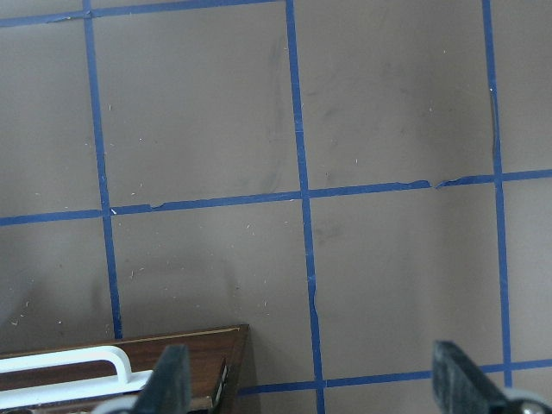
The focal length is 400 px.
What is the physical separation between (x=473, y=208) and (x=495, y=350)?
0.600 feet

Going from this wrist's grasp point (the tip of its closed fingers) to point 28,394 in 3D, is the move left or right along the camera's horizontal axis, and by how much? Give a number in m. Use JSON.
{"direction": "left", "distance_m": 0.232}

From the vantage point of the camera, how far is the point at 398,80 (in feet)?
1.588

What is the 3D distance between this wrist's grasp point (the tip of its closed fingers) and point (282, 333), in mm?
354

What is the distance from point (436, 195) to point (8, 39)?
21.78 inches

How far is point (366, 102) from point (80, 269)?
40.7cm

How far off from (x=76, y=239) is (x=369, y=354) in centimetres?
39.1

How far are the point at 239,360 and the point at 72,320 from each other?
23.9 centimetres

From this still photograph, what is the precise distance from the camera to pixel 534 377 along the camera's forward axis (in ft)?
1.658

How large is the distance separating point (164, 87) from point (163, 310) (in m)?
0.274

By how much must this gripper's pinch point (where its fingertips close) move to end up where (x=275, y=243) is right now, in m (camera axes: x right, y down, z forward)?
(-0.014, -0.014, 0.334)

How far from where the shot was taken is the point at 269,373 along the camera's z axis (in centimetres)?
50.3

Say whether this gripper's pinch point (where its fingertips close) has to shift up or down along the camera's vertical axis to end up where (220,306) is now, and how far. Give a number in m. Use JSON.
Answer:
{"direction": "down", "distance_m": 0.064}

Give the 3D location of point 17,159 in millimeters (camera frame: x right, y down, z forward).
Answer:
(-316, -59, 487)

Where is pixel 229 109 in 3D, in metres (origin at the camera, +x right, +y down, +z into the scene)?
(-0.057, -0.120, 0.485)

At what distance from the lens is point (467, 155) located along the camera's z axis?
1.607 ft

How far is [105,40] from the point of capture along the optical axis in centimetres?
47.9

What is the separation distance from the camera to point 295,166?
0.489 metres

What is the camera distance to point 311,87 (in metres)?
0.484

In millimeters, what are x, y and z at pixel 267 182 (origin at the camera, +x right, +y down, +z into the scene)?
(-11, -32, 490)

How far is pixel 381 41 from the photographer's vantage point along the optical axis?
48.1 centimetres

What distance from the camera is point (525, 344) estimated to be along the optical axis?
0.503 meters
